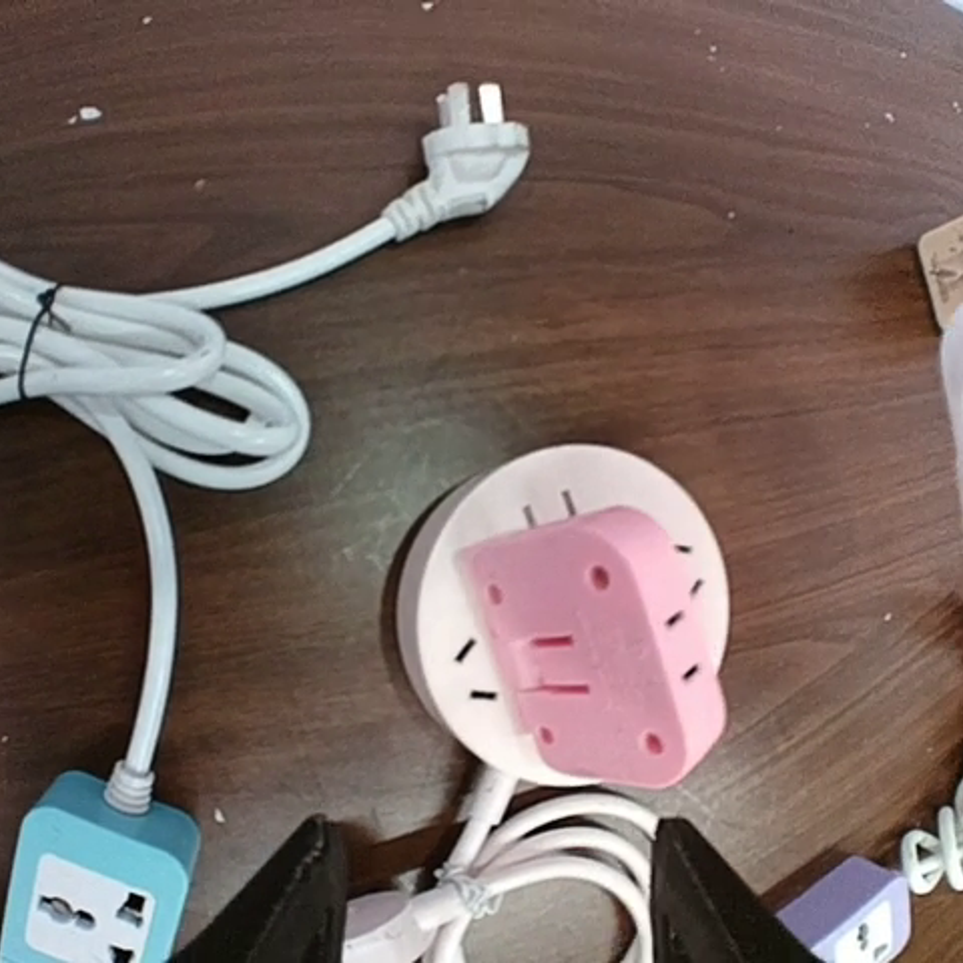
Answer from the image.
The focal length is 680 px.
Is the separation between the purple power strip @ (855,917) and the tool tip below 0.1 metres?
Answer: No.
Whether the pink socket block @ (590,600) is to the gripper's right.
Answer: Yes.
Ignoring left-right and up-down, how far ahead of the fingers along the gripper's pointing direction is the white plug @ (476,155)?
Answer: 6.3 inches.
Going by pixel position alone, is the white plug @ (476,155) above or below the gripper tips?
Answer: Above.
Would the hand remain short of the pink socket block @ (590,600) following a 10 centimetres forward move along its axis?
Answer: No.
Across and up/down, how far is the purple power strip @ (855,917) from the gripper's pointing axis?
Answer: 5.9 inches right, then 6.4 inches down.
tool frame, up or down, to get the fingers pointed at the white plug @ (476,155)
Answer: Up.
